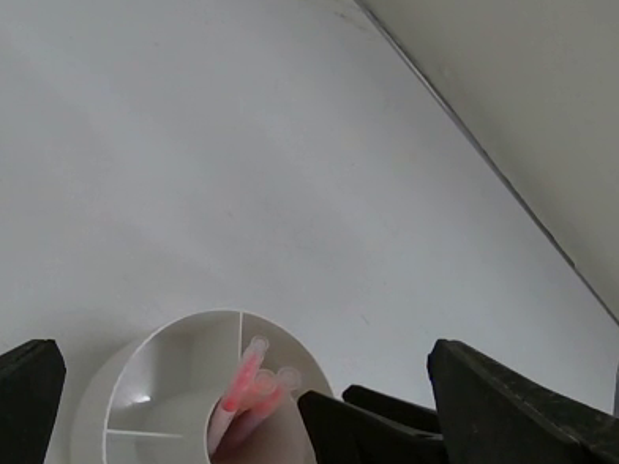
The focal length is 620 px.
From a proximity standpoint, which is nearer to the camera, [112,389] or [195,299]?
[112,389]

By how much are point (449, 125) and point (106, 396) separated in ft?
1.647

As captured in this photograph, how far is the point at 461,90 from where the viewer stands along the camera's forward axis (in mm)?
704

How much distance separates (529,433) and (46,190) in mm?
381

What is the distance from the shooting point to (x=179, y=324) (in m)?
0.349

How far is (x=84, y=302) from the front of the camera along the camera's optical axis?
39.7 centimetres

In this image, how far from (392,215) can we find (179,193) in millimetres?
217

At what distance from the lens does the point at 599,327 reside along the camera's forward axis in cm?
73.9

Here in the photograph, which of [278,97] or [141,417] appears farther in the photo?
[278,97]

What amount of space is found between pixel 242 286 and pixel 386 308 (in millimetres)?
146

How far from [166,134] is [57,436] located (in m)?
0.235

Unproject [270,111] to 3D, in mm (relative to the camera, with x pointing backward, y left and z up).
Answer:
(-544, 34, 104)

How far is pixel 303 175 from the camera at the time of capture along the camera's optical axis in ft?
1.783

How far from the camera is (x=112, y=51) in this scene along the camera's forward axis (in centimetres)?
47.1

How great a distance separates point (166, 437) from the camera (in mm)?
308

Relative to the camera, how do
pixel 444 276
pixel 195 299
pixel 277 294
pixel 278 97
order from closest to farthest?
pixel 195 299
pixel 277 294
pixel 278 97
pixel 444 276

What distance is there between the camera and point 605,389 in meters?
0.711

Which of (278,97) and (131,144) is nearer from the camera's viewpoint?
(131,144)

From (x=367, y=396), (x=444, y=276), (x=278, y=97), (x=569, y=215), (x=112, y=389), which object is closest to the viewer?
(x=112, y=389)

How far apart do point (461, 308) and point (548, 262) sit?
170 millimetres

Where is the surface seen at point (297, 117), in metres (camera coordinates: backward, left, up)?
(-0.561, 0.011, 0.101)

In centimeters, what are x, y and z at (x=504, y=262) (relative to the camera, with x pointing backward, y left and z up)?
(-67.2, -20.7, -3.4)

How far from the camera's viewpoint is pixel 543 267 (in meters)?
0.710
